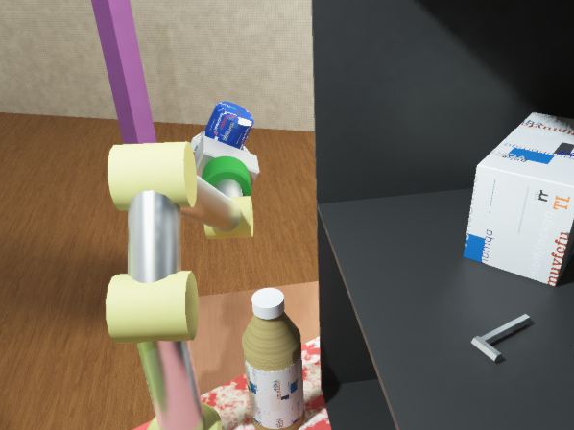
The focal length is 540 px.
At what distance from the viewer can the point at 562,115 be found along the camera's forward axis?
47.8 centimetres

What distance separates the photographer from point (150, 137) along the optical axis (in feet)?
5.805

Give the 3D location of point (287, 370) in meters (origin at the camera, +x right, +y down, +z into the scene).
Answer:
(0.000, 0.150, 0.515)

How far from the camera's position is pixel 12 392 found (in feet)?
5.320

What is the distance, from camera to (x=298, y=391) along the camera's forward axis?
21.37 inches

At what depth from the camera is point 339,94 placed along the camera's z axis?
1.456 ft

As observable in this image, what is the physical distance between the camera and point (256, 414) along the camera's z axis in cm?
55.2

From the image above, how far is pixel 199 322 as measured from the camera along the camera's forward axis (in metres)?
0.726

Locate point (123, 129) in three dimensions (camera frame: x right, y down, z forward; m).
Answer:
(-0.445, -0.232, 1.492)

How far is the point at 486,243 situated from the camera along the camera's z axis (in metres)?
0.390

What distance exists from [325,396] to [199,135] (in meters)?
0.504

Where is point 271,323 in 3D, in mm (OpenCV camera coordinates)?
(-15, 102, 500)

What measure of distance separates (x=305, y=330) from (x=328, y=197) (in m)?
0.271

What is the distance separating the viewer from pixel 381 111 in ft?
1.495
